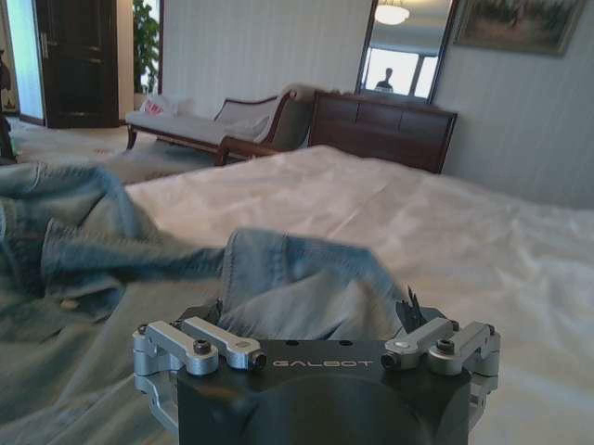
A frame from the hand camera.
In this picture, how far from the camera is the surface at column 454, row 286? 1.9 ft
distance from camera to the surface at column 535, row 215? 4.0 ft
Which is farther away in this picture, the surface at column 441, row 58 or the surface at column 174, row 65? the surface at column 174, row 65
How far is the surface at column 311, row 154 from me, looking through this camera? 4.7 ft
